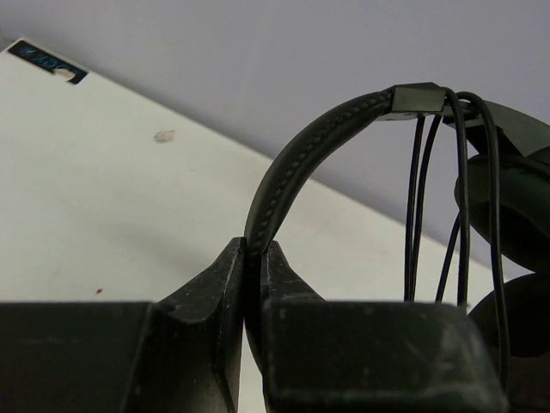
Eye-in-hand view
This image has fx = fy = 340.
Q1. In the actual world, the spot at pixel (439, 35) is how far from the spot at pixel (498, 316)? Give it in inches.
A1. 11.1

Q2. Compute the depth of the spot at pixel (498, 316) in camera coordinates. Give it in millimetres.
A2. 163

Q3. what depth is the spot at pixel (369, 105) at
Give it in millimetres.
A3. 128

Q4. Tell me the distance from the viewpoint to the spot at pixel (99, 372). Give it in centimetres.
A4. 3.0

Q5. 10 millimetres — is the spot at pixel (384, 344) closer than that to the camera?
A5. nope

